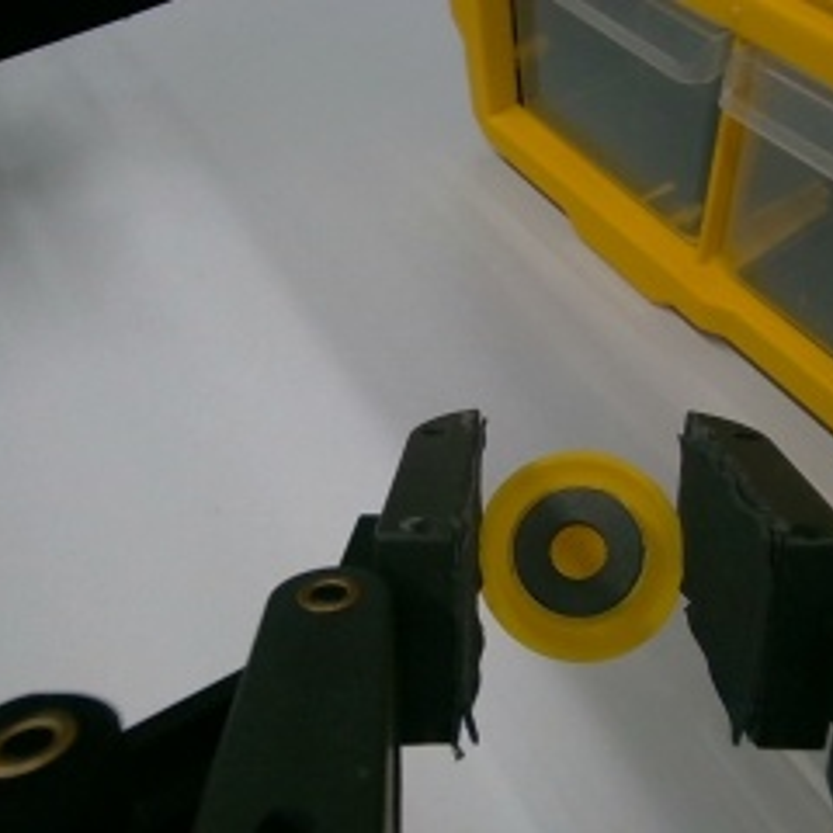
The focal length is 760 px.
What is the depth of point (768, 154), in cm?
21.8
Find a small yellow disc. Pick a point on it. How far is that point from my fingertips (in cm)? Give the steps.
Where the fingertips would meet: pixel (565, 460), depth ≈ 11.2 cm
Small yellow disc: pixel (595, 546), depth ≈ 8.8 cm
Ahead = object depth - fingertip depth = 8.8 - 11.2 = -2.4 cm
Right of the fingertips ≈ 0.2 cm
Down from the fingertips ≈ 0.9 cm
Distance = √(ahead² + right² + down²) = √((-2.4)² + 0.2² + 0.9²) = 2.6 cm
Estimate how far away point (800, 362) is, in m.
0.240
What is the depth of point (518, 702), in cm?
21.0
